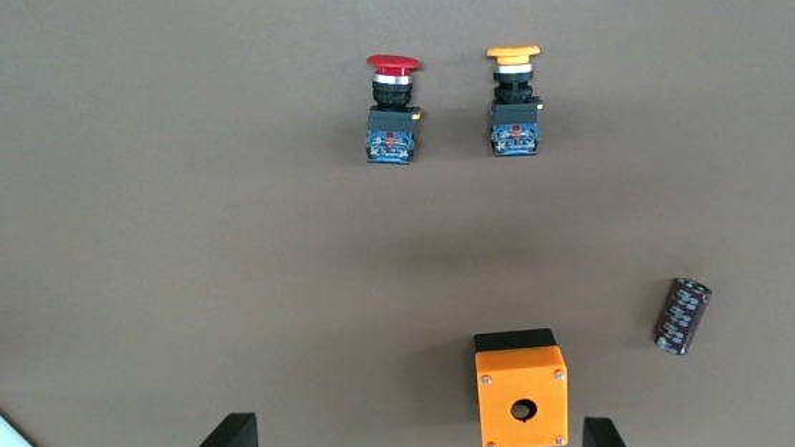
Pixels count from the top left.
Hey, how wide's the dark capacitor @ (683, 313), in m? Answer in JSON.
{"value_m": 0.03}

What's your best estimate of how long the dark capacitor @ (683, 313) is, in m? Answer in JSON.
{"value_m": 0.07}

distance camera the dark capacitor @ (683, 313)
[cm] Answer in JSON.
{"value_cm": 47}

